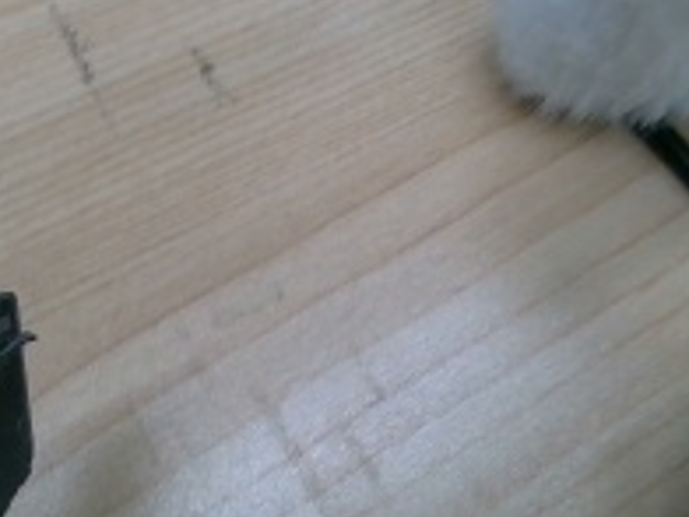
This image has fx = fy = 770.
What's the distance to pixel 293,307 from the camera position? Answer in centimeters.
Approximately 12.8 centimeters.
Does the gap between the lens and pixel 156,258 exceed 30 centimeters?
No
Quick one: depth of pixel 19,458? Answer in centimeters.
Roughly 8.5 centimeters from the viewpoint.
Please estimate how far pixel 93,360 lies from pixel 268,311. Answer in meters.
Around 0.030 meters.
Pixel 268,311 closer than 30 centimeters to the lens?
Yes
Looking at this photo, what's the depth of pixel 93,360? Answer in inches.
I'd say 4.8 inches.
